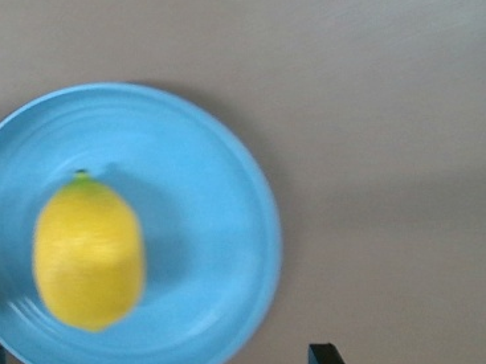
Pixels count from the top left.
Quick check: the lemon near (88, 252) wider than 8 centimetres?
No.
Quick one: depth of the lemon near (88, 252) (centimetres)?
27.4
